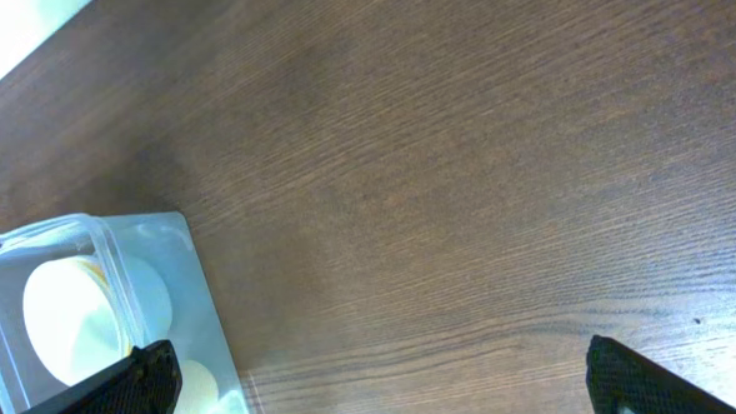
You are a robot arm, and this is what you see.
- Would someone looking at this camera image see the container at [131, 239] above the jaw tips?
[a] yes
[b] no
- [a]
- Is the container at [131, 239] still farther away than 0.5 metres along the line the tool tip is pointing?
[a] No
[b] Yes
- [a]
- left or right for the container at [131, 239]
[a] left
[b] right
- [a]
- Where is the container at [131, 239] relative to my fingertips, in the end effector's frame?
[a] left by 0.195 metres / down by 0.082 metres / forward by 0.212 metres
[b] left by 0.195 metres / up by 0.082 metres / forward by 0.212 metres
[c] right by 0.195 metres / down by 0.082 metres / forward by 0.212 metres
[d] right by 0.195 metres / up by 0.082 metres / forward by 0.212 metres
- [a]
